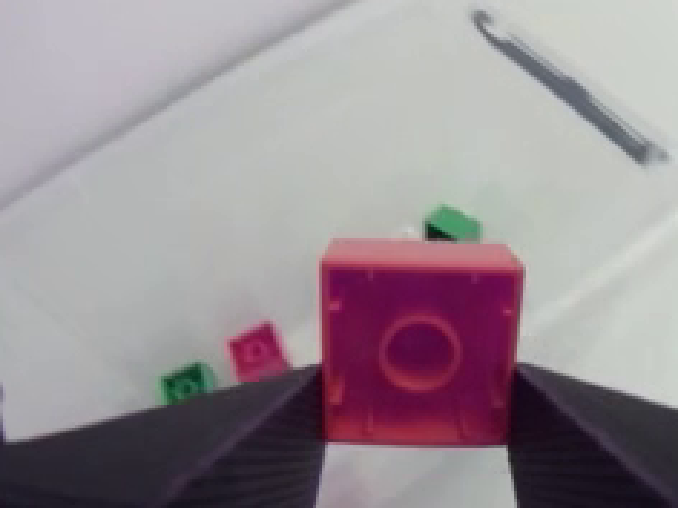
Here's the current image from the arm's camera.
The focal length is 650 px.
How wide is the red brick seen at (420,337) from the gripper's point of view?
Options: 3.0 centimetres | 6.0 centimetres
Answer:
3.0 centimetres
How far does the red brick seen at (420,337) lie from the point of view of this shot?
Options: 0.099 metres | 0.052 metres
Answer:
0.099 metres
